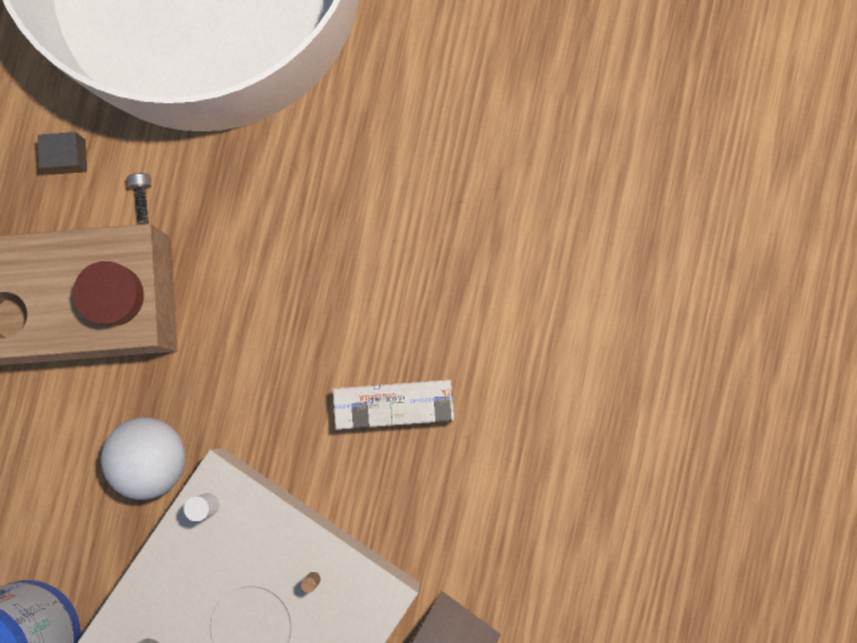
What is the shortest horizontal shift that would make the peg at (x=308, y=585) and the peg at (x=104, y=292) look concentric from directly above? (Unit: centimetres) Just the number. 20.6
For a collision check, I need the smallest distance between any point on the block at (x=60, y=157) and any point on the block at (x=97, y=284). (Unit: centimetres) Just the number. 4.7
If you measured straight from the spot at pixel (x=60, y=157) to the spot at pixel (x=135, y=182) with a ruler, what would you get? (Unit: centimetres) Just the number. 4.9
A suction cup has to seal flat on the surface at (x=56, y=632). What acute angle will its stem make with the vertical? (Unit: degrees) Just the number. 90
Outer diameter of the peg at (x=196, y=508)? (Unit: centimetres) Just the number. 1.4
